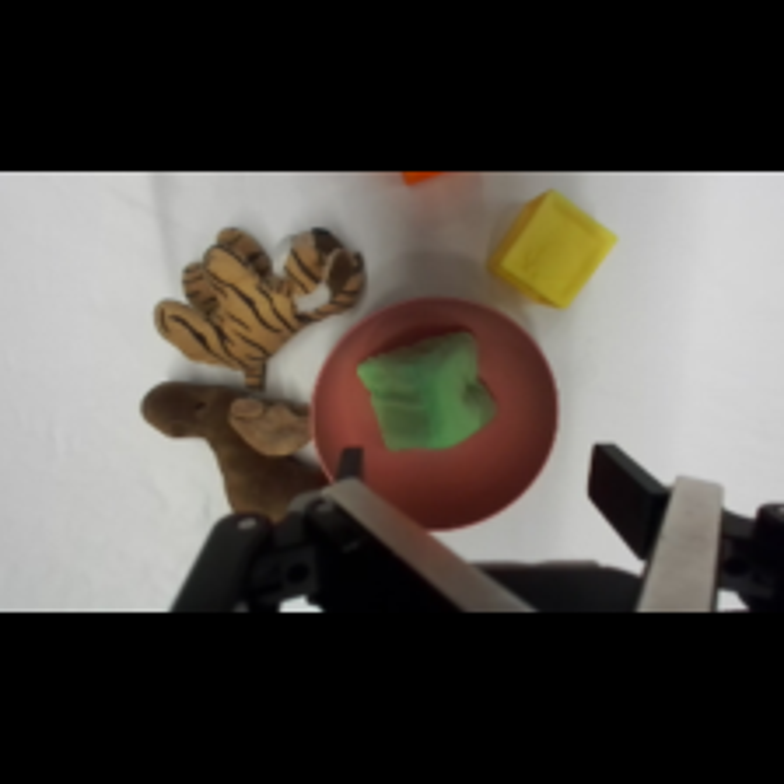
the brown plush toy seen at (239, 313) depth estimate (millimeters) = 280
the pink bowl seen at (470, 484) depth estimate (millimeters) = 346
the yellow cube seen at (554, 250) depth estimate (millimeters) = 280
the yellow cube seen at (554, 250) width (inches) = 2.3
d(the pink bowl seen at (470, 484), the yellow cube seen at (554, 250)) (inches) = 7.4
